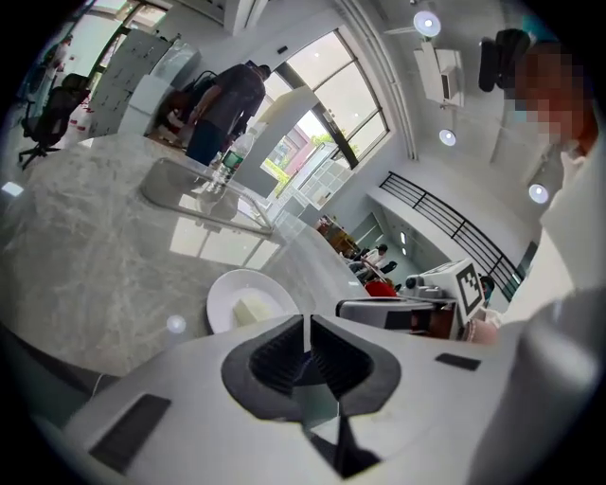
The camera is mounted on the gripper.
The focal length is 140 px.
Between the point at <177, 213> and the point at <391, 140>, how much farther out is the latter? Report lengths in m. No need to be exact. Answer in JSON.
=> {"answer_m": 3.6}
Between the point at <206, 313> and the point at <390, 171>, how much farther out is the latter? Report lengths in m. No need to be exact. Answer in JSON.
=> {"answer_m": 4.6}
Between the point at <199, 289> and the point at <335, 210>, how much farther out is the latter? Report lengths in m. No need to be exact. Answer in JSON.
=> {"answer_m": 4.7}
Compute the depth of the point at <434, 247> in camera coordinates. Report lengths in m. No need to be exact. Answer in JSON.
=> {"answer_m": 3.5}
